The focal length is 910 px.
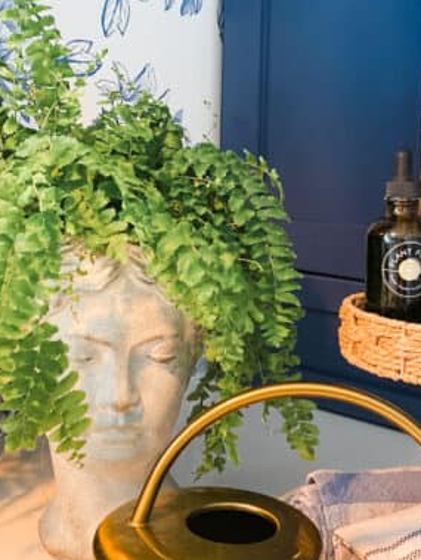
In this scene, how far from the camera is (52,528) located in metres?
0.89

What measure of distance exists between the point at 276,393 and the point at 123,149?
341 millimetres

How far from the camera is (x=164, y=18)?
4.85 ft

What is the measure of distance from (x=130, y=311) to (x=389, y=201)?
0.95 ft

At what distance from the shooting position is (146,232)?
2.52 ft

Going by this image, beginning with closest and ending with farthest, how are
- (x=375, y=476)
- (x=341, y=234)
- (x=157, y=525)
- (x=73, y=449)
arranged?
(x=157, y=525), (x=73, y=449), (x=375, y=476), (x=341, y=234)

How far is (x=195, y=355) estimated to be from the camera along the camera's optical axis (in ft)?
2.86

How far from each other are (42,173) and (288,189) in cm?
78

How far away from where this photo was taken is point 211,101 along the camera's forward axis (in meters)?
1.58

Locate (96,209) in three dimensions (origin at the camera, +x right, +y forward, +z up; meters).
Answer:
(-0.10, 0.77, 0.06)

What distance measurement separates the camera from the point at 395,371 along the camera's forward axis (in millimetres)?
796

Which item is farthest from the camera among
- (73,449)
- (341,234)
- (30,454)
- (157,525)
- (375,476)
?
(341,234)

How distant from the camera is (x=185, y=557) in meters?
0.57

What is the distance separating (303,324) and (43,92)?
74 cm

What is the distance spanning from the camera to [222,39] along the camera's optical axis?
1.57 metres

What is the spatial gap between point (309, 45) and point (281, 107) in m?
0.11

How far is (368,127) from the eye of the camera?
4.53 feet

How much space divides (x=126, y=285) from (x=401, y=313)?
0.27 m

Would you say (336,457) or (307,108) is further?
(307,108)

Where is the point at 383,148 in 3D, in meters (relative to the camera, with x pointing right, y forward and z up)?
(0.26, 1.37, 0.20)

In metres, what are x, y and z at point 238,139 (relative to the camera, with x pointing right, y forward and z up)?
(0.05, 1.54, 0.24)

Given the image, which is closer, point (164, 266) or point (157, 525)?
point (157, 525)

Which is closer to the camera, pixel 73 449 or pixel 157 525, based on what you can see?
pixel 157 525
